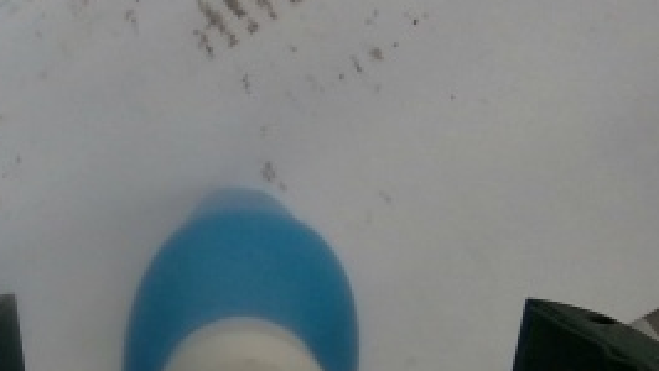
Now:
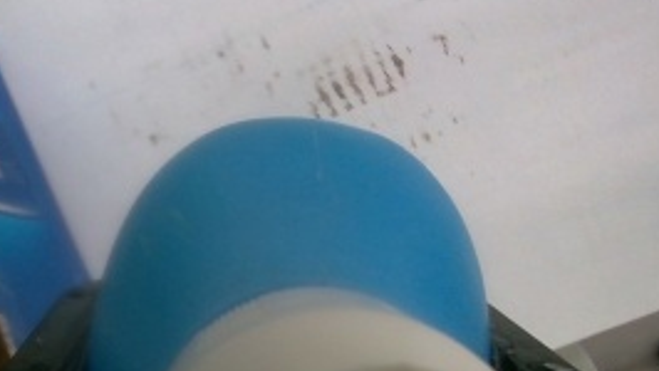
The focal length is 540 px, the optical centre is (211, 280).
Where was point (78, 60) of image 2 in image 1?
out of view
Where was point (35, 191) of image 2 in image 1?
out of view
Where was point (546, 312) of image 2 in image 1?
[591, 284]
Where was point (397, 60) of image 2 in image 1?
out of view
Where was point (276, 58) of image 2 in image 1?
out of view
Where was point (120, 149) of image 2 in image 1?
out of view
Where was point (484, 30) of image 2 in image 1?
out of view
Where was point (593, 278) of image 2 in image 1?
[656, 223]
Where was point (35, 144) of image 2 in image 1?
out of view
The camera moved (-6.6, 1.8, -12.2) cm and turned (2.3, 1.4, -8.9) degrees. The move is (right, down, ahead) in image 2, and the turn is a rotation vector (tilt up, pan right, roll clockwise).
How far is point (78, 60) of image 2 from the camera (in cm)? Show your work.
Same point in image 1: out of view, so can't triangulate
Depth ≈ 38.1 cm
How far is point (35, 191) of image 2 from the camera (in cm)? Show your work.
Same point in image 1: out of view, so can't triangulate
Depth ≈ 35.6 cm
